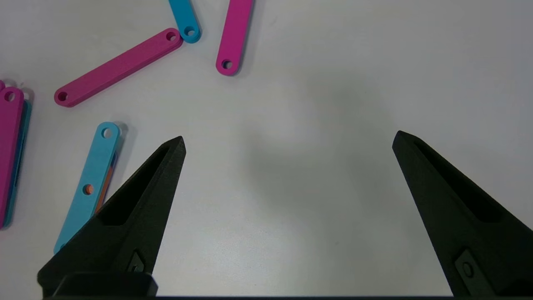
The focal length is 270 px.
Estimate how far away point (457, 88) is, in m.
0.24
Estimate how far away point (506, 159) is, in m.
0.23
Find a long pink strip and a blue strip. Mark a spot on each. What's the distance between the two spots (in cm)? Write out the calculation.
Long pink strip: pixel (10, 105), depth ≈ 23.9 cm
Blue strip: pixel (100, 155), depth ≈ 23.1 cm
Gap in the image plane ≈ 9.7 cm
Depth gap = 23.9 − 23.1 = 0.8 cm
Straight-line distance = √(gap in the image plane² + depth gap²) = √(9.7² + 0.8²) = 9.7 cm
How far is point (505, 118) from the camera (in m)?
0.23
